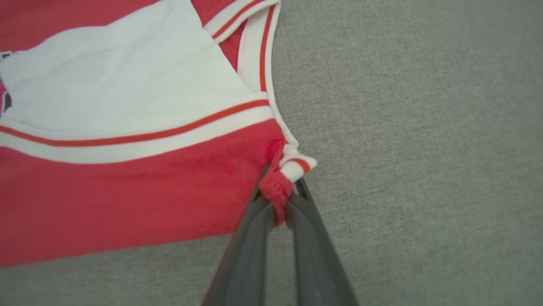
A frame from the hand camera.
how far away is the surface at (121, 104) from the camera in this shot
12.6 cm.
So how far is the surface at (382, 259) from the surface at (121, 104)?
17.8 cm.
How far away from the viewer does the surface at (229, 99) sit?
12.4 cm.
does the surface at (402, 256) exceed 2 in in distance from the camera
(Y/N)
Y.
